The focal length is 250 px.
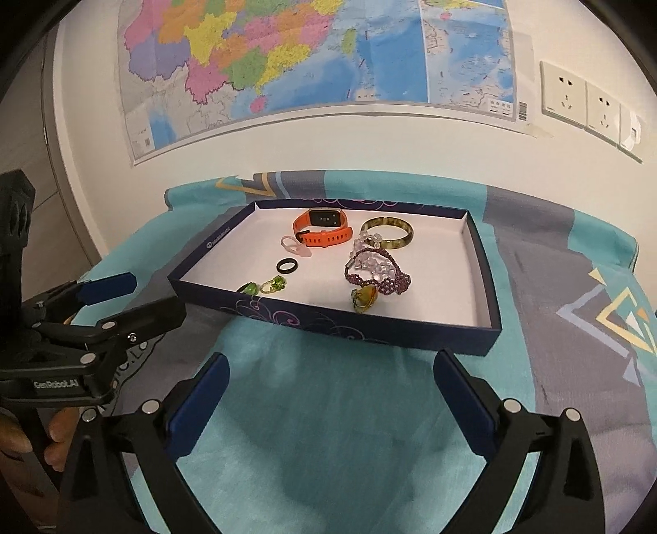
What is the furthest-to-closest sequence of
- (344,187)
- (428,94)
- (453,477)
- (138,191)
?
1. (138,191)
2. (344,187)
3. (428,94)
4. (453,477)

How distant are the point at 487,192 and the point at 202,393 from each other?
0.398m

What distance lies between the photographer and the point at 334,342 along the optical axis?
185 mm

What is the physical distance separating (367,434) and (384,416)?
0.015 metres

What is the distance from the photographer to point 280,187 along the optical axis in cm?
41.4

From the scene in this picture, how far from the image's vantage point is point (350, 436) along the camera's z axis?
130 mm

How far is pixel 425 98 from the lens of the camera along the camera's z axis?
0.265 metres

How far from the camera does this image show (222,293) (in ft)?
0.648

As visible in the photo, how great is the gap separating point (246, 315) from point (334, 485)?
15.4cm

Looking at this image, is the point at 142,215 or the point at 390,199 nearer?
the point at 390,199

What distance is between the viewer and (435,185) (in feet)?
1.075

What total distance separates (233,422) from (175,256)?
269mm

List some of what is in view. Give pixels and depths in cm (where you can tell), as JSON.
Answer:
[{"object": "yellow-brown bangle", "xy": [387, 231]}, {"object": "maroon bead bracelet", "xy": [380, 272]}, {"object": "dark blue tray", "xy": [484, 263], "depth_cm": 19.5}, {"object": "black ring", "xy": [286, 265]}, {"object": "amber ring", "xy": [363, 298]}, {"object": "orange watch", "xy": [324, 231]}]

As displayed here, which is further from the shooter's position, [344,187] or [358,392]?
[344,187]

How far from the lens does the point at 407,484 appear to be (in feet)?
0.332

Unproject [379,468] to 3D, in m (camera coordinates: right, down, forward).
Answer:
(0.027, 0.104, 0.112)

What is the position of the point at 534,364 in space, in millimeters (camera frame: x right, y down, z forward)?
(157, 62, 139)

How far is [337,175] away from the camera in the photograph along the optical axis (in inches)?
14.68
